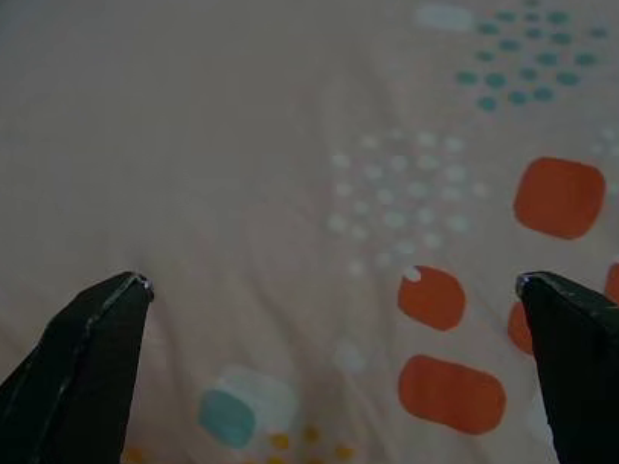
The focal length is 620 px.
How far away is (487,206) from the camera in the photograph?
0.808 feet

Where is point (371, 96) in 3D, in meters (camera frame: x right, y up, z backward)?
(0.027, 0.059, -0.274)

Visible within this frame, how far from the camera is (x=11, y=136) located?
1.035 feet

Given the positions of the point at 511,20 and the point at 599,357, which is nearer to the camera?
the point at 599,357

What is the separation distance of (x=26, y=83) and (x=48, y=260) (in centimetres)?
10.1

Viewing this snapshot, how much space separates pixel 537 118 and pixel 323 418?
148 mm

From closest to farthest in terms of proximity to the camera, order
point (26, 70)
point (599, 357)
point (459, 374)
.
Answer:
point (599, 357) → point (459, 374) → point (26, 70)

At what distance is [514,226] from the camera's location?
242mm

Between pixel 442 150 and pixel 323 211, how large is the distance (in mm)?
55

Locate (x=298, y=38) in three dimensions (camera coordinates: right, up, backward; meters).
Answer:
(-0.006, 0.092, -0.296)

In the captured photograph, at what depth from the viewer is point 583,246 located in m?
0.235

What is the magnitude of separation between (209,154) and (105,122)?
6.0cm

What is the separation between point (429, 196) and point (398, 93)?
50mm

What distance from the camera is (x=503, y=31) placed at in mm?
275

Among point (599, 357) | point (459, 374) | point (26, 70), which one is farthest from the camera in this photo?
point (26, 70)

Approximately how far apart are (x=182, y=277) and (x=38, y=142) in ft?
0.358

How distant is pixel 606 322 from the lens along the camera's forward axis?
0.088m

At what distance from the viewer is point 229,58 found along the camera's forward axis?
300mm

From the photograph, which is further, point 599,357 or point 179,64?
point 179,64

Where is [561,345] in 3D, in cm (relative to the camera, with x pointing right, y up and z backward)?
(3.9, -1.7, -9.8)

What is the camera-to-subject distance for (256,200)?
27.0 cm

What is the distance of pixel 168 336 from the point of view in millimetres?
271

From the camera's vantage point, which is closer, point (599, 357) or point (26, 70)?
point (599, 357)
